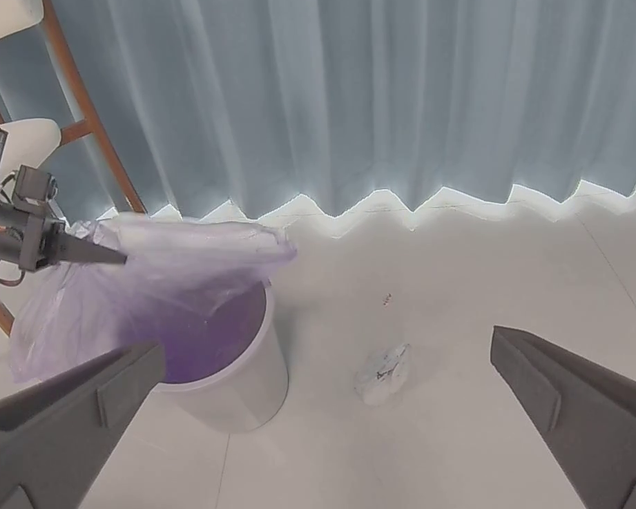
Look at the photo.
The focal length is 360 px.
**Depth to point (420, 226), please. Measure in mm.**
861 mm

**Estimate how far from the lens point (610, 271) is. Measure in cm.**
68.9 cm

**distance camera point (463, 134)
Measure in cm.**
74.0 cm

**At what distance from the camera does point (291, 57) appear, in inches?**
25.3 in

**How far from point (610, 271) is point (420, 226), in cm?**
46.7 cm

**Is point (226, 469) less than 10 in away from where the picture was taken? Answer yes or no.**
no

